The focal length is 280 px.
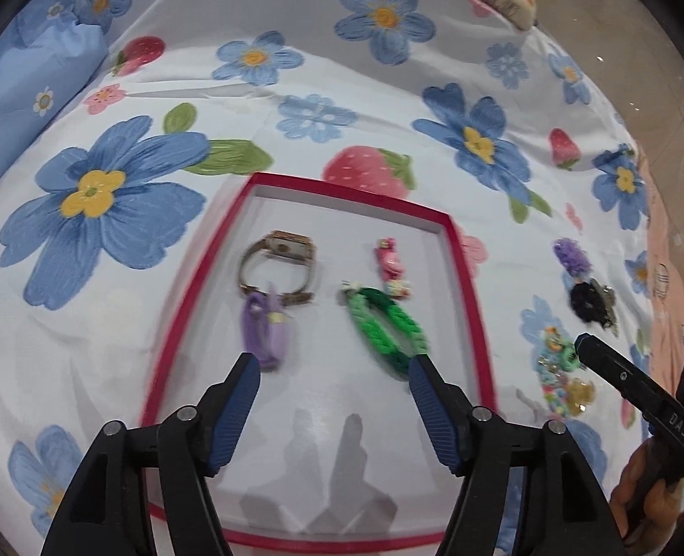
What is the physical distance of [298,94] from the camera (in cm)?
35.5

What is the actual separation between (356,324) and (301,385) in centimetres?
6.4

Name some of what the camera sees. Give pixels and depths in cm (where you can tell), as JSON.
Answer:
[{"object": "green braided hair tie", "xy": [387, 329]}, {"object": "purple scrunchie", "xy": [570, 258], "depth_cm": 35.1}, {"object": "purple hair tie", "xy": [266, 333]}, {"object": "red-rimmed white tray", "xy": [458, 257], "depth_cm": 25.5}, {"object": "pink clip", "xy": [389, 265], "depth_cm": 23.9}, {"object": "gold watch", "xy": [280, 265], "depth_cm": 22.1}]

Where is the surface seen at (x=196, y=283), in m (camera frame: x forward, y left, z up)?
(0.169, 0.097, -0.003)

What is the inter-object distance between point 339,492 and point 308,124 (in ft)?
1.363

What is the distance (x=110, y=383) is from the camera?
13.0 cm

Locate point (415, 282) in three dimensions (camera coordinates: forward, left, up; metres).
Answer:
(0.248, -0.067, -0.003)

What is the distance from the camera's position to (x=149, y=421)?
4.24 inches

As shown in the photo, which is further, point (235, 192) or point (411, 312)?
point (235, 192)

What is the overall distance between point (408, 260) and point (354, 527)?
0.227m

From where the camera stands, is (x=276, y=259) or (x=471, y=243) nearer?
(x=276, y=259)

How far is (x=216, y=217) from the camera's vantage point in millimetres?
233

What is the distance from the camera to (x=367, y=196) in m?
0.276

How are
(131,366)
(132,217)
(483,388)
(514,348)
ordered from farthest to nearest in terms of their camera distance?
(514,348) → (132,217) → (483,388) → (131,366)

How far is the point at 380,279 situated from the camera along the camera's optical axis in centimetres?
24.0

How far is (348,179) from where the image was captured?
317 mm

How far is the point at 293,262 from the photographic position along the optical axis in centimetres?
22.7

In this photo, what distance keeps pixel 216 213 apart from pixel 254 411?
0.582 ft
